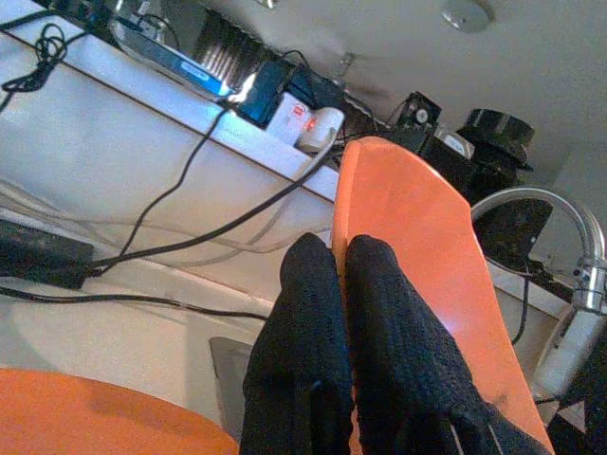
<question>Estimate how far the spot at (414, 194) lies from the spot at (322, 83) in the physical scene.
Options: 52.5 cm | 36.7 cm</question>
<answer>36.7 cm</answer>
<question>How far is the spot at (340, 118) located from the spot at (145, 303)?
Options: 31.7 cm | 48.7 cm</question>
<answer>31.7 cm</answer>
<question>Which is closer to where the photo was taken from, the spot at (414, 194) or the spot at (175, 117)?
Options: the spot at (414, 194) | the spot at (175, 117)</question>
<answer>the spot at (414, 194)</answer>
<question>Check whether the distance from the camera to the spot at (555, 385) is below 130 cm.
Options: Yes | No</question>
<answer>Yes</answer>
<question>Find the distance between the spot at (219, 373) and the spot at (555, 385).
Options: 27.2 cm | 50.1 cm</question>
<answer>50.1 cm</answer>
<question>I'd like the distance from the camera to the spot at (219, 373).
Options: 38.1 cm | 16.0 cm | 10.4 cm | 24.7 cm</question>
<answer>38.1 cm</answer>
